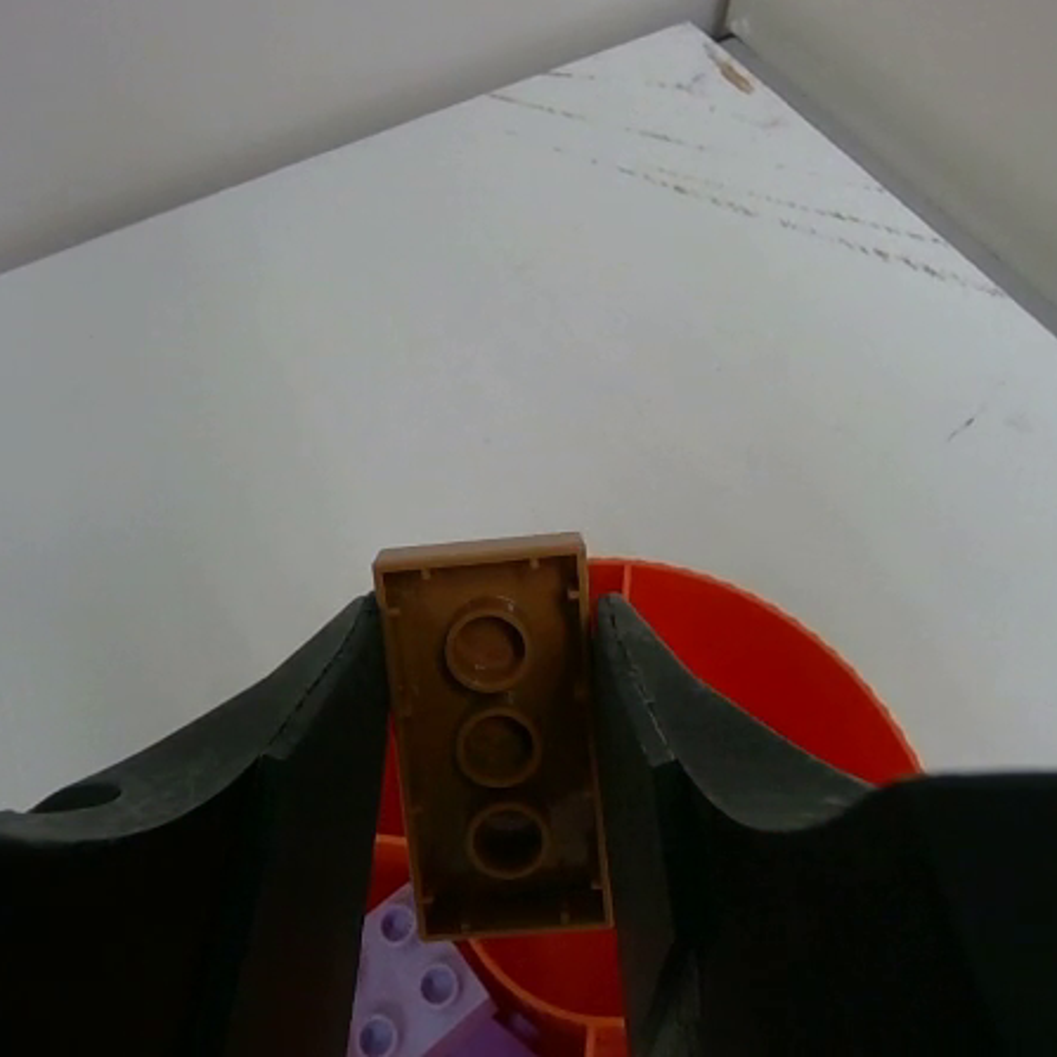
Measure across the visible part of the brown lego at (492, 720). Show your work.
Actual size: about 6.4 cm
Opposite edges: (478, 541), (510, 932)
Apparent size = sqrt((510 - 478)^2 + (932 - 541)^2) = 392 px
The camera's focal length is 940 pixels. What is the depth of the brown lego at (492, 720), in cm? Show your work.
Distance from the camera = focal length * actual size / apparent size = 940 * 6.4 / 392 = 15.3 cm
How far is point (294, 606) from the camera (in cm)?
33.7
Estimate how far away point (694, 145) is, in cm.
46.6
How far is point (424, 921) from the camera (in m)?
0.149
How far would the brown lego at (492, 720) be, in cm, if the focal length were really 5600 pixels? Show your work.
Distance from the camera = focal length * actual size / apparent size = 5600 * 6.4 / 392 = 91.4 cm
